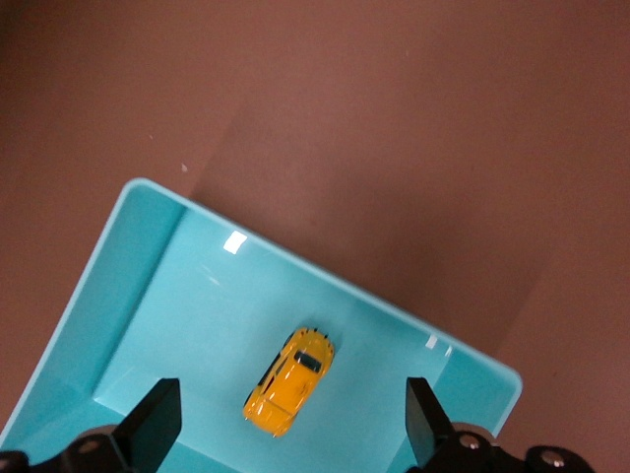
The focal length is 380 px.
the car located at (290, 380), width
I'd say 41 millimetres.

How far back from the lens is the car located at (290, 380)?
316 millimetres, roughly.

